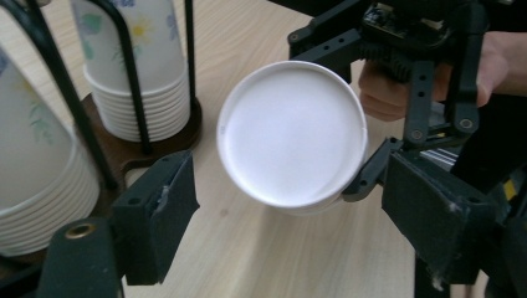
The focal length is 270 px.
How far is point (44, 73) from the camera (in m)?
0.267
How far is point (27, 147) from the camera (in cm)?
12.3
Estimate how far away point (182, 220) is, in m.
0.086
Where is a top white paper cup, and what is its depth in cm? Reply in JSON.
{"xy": [293, 133], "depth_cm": 9.9}
